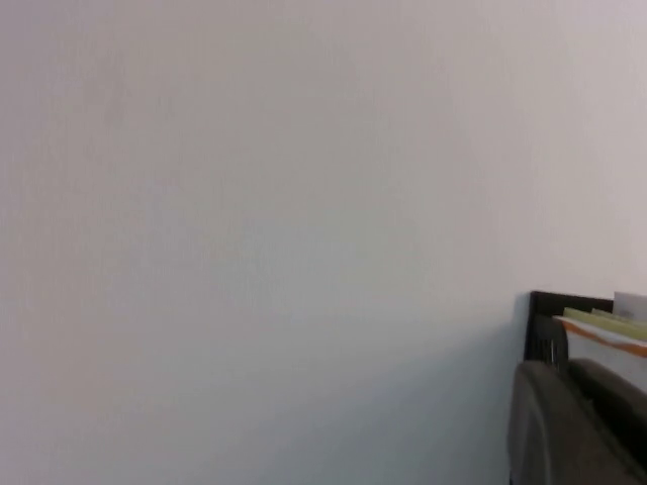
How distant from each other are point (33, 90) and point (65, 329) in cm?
19.4

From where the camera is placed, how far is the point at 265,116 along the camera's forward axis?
0.515m

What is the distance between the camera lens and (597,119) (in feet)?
1.830

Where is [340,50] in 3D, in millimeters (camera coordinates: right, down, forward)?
(11, -167, 517)

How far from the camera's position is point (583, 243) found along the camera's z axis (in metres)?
0.569

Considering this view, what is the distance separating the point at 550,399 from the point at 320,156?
444mm

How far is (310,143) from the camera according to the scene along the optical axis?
52.4 cm

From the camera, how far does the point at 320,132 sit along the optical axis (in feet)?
1.720

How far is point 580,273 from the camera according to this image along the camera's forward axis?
22.60 inches

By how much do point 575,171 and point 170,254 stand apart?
1.202 ft

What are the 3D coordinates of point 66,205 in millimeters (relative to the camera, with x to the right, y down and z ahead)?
(-210, -35, 501)

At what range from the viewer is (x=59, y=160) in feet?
1.630

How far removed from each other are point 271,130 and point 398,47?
129 millimetres

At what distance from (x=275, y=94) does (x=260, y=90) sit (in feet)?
0.042

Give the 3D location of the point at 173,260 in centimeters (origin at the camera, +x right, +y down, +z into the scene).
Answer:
(-12.8, 0.9, 51.7)

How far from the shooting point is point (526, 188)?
0.556 metres

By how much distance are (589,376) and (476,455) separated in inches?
20.14

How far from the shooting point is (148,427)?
0.530m
